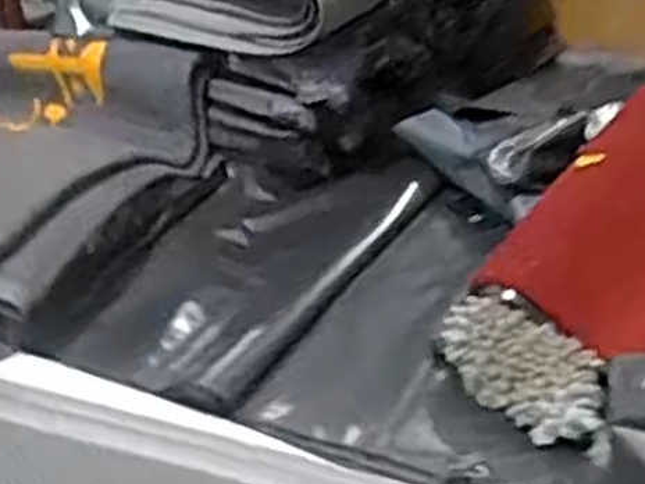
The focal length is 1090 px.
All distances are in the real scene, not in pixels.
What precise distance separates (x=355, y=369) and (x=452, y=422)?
117mm

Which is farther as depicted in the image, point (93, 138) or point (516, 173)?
point (93, 138)

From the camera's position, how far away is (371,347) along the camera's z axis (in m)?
1.09

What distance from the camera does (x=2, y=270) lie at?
3.679 feet

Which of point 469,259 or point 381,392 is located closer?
point 381,392

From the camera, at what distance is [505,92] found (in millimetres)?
1661

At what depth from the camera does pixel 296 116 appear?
134.5cm

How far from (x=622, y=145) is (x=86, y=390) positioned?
669mm

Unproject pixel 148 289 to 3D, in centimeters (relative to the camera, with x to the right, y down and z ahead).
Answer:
(-19.9, 5.5, 122.7)

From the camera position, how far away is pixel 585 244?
1.17 meters

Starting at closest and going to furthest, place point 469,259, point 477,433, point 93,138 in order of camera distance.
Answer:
1. point 477,433
2. point 469,259
3. point 93,138

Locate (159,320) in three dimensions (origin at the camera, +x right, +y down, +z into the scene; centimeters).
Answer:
(-17.9, 8.6, 117.7)

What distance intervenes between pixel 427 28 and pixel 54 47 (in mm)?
499

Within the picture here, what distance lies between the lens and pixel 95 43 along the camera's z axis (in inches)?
57.59

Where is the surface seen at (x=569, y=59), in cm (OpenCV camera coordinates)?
(35.8, -26.4, 163.5)

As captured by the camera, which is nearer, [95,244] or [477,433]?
[477,433]

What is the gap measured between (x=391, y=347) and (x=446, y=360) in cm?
6.8

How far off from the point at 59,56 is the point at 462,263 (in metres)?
0.63

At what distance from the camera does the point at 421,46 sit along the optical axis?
1441 millimetres

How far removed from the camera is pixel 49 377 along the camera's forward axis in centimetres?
108.0

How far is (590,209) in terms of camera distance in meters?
1.20

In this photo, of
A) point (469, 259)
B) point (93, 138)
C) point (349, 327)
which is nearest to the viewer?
point (349, 327)

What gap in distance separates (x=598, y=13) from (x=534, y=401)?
0.81m
